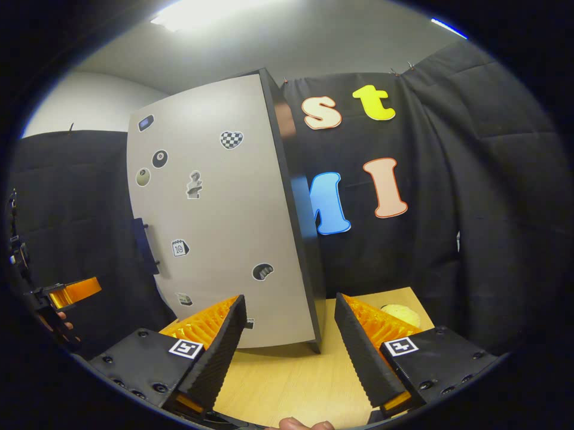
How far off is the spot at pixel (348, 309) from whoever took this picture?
~4.5 in
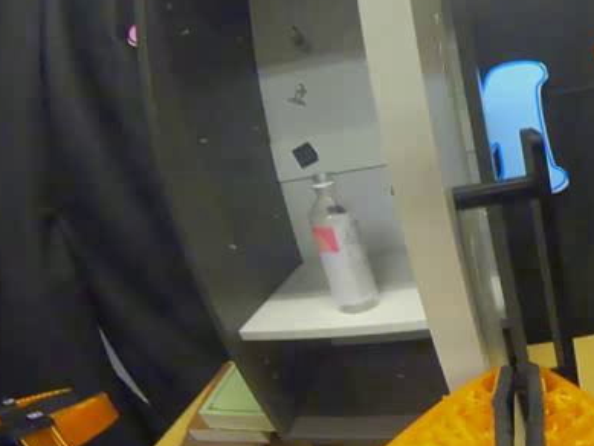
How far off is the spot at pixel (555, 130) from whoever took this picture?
~32.0 in
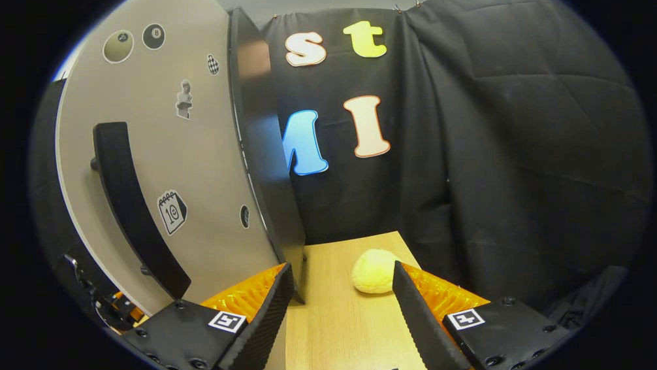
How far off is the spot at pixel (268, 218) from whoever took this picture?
~16.5 in
